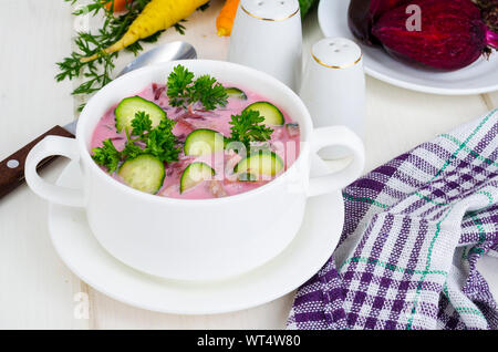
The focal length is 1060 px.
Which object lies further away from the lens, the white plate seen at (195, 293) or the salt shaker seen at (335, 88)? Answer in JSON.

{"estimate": "salt shaker"}

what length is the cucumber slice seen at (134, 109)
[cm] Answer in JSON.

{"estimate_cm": 2.6}

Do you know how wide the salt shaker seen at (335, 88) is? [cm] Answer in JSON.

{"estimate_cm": 3.9}

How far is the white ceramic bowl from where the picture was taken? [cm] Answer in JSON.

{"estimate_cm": 51.2}

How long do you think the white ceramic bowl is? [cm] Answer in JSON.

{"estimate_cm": 16.5}

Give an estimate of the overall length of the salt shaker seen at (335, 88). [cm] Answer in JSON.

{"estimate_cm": 7.3}

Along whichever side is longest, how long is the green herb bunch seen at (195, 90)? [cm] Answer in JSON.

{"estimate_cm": 3.4}

